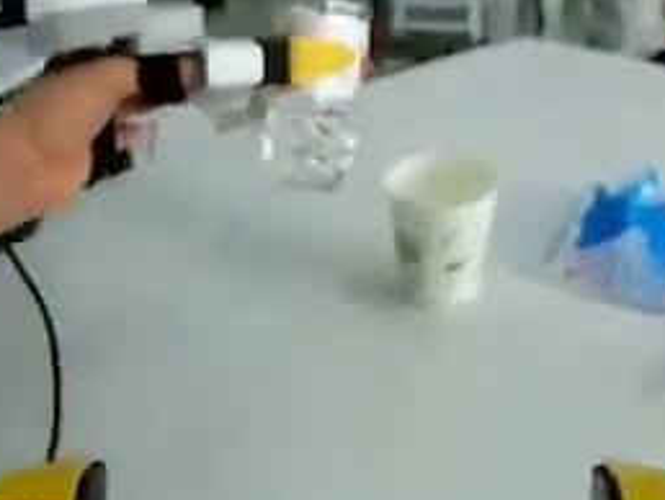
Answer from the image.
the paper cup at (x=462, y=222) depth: 0.31 m.
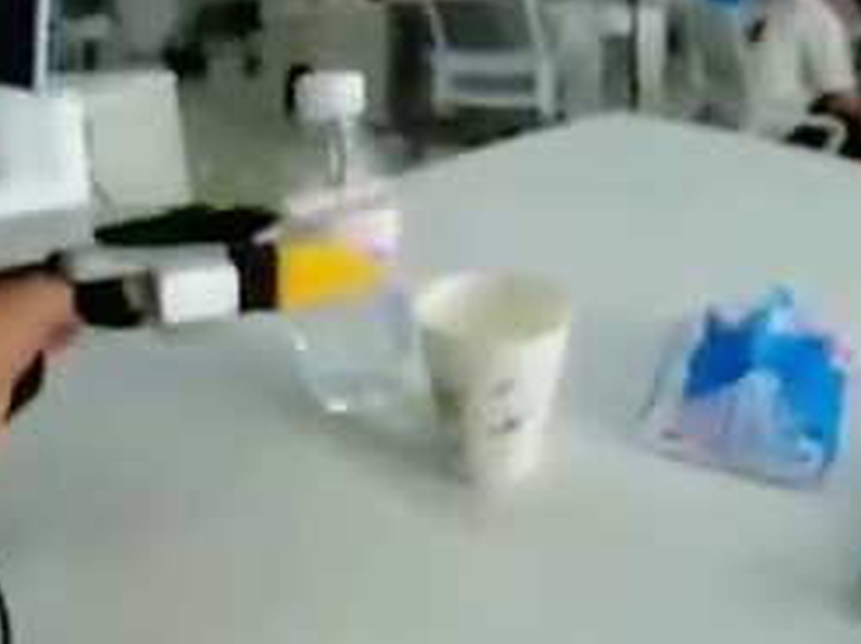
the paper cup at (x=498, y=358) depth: 0.30 m.
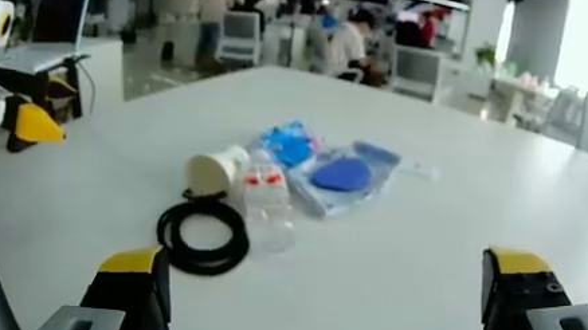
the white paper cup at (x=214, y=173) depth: 0.33 m.
